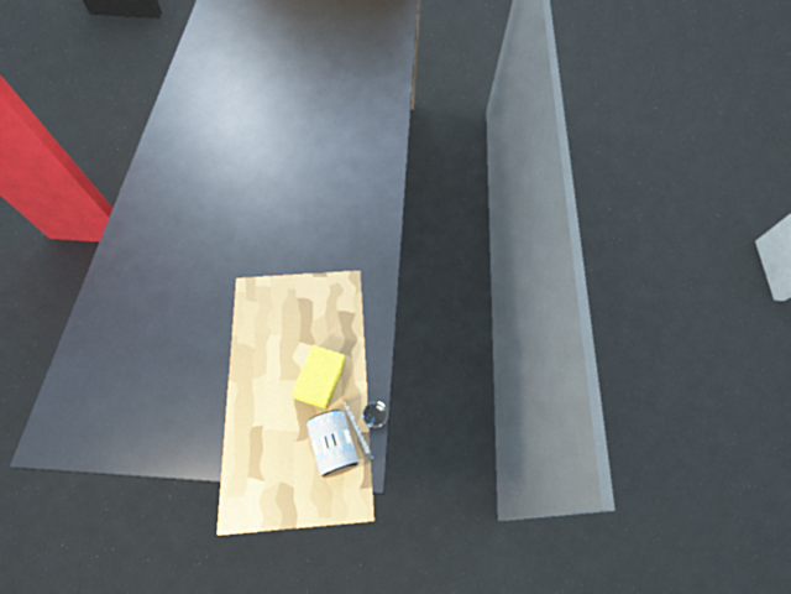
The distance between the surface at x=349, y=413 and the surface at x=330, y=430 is 8.4 centimeters.
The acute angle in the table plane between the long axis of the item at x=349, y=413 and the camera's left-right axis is 62 deg.
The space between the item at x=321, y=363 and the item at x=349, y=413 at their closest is 2.4 centimeters.
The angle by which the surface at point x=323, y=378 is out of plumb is 90 deg.
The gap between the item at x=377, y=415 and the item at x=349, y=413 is 1.5 centimeters.
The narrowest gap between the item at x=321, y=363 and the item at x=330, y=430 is 2.2 centimeters.
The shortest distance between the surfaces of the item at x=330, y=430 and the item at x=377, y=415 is 3.4 centimeters.
